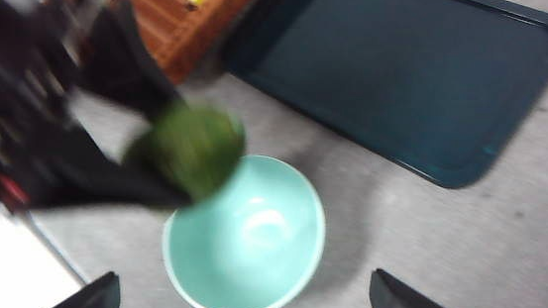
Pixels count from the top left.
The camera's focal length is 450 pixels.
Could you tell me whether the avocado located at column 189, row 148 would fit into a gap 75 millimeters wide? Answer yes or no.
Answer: yes
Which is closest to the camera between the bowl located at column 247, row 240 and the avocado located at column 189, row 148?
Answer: the avocado
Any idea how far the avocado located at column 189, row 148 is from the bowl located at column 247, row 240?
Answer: 170 millimeters
